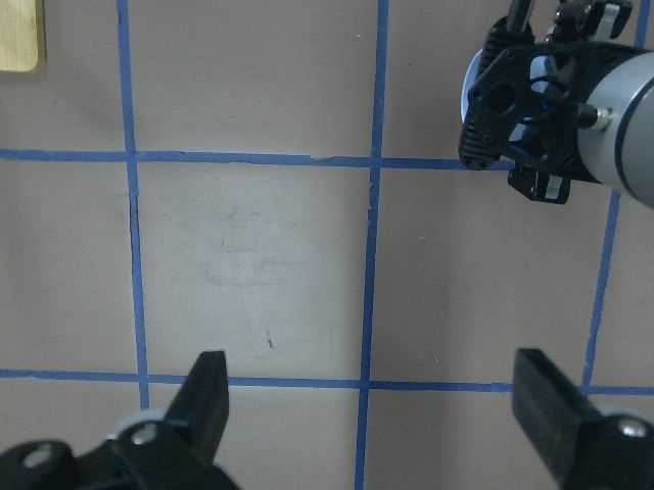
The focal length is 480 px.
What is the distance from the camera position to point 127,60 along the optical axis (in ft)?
1.466

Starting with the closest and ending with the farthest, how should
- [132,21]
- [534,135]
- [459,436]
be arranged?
[534,135] → [132,21] → [459,436]

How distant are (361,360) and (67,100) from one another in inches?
15.34

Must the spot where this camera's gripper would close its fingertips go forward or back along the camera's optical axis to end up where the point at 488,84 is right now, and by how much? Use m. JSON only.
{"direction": "forward", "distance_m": 0.109}

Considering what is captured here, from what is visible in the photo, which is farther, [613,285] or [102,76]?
[613,285]

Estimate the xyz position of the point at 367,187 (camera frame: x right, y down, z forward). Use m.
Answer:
(0.032, -0.055, 0.472)

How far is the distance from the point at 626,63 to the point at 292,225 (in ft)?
1.048

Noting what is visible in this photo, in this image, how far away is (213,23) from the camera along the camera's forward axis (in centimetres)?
44.0

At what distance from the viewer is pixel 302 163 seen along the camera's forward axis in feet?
1.531

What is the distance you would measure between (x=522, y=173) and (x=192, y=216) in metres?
0.310

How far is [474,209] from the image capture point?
1.561 feet

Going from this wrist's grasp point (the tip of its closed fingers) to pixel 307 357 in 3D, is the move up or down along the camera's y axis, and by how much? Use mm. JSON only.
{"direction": "down", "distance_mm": 84}

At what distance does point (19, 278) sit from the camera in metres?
0.492

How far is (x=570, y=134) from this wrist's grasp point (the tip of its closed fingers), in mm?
177

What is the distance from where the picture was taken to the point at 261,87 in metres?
0.452

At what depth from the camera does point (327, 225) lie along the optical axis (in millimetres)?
480

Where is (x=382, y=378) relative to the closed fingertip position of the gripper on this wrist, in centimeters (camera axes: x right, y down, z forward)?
(4.0, 10.7, 35.6)

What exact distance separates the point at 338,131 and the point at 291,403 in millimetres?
295

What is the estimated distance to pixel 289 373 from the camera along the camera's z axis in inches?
20.26

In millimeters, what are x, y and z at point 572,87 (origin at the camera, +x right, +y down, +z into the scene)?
(125, -82, 251)

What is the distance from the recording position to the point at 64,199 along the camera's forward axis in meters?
0.475

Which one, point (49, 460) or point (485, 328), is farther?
point (485, 328)

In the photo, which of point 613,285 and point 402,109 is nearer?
point 402,109

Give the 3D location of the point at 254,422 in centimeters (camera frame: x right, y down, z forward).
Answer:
(-8.9, 19.7, 52.7)

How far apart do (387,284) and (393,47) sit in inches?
9.05

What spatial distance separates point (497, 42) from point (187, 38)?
0.290 meters

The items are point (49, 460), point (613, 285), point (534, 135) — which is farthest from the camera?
point (613, 285)
